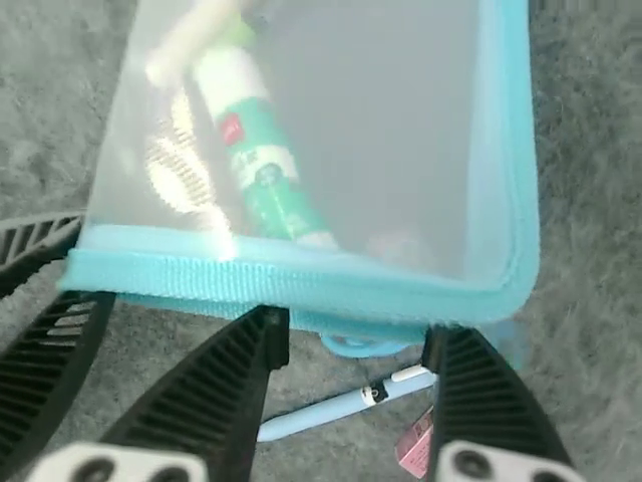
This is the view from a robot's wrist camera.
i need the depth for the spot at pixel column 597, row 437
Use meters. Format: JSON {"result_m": 0.261}
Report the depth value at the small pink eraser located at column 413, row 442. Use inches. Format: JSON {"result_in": 9.7}
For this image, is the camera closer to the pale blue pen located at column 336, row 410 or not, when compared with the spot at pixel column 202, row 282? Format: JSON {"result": false}
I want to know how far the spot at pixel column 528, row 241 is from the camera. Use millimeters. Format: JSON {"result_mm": 130}
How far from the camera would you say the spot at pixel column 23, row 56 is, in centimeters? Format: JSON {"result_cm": 21.1}
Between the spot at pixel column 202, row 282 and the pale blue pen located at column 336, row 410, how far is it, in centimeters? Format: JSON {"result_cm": 15.3}
